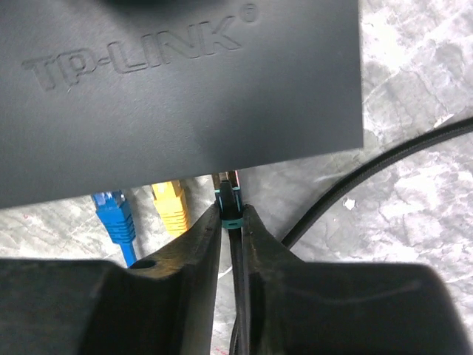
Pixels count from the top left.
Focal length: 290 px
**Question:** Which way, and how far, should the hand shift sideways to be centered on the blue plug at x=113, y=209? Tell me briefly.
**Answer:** Around 5.6 cm left.

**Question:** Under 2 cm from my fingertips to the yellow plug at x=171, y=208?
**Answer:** No.

